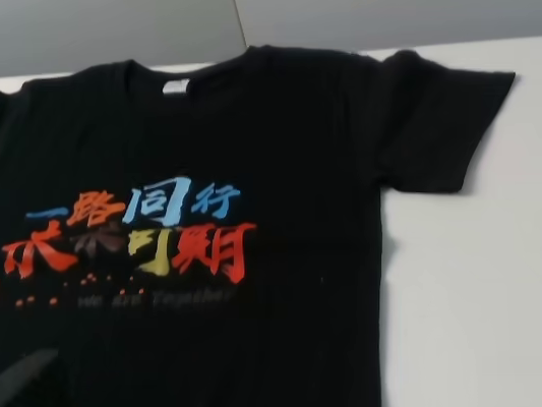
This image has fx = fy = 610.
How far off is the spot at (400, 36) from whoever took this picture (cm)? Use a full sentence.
From where the picture was taken, the spot at (400, 36) is about 76.0 cm away.
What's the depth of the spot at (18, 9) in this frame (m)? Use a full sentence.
Looking through the camera, the spot at (18, 9) is about 0.853 m away.
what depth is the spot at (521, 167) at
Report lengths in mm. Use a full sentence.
From the lens, the spot at (521, 167) is about 501 mm away.
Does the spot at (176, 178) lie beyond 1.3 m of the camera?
No
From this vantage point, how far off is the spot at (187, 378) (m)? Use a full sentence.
In camera coordinates, the spot at (187, 378) has a depth of 0.426 m.
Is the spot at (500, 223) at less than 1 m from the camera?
Yes
